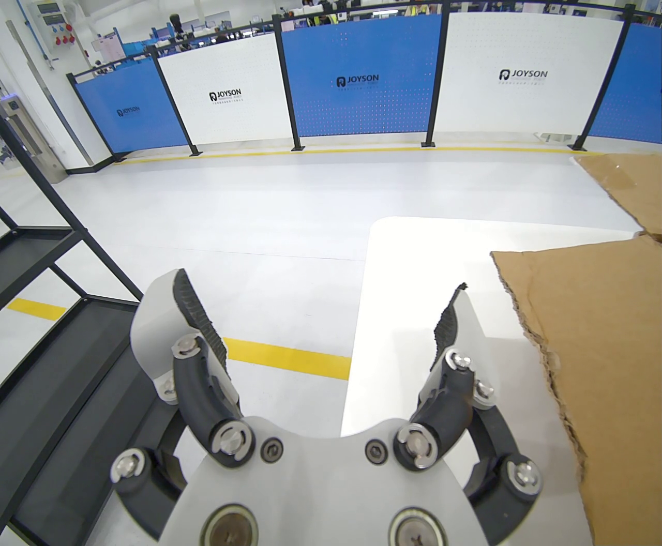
Could you estimate how much farther the surface at <182, 201> is from the camera than the surface at <347, 304>? Answer: That's about 3.1 feet.
Tell me the distance from the viewpoint to the surface at <407, 30>. Answer: About 6.3 feet from the camera.
Is the distance from the camera to the surface at <202, 249> smaller than the distance from the camera to the surface at <410, 329>? Write 1 for yes and 0 for no. Answer: 0
